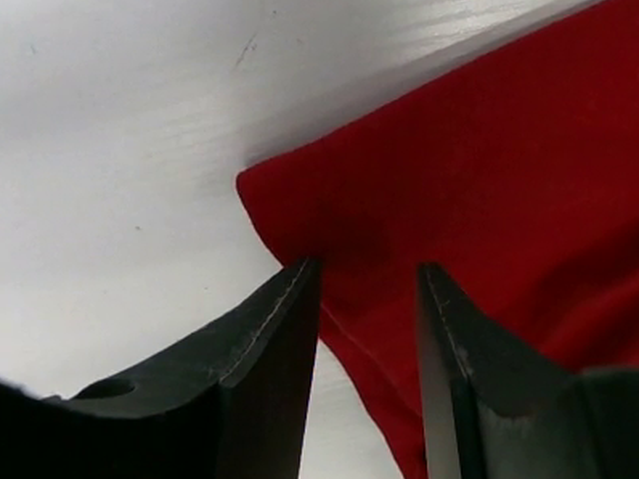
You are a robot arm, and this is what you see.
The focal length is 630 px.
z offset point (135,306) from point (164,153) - 3.0 centimeters
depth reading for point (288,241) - 17.1 centimeters
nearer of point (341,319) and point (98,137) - Point (98,137)
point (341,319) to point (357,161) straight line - 5.0 centimeters
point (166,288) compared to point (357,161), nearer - Point (357,161)
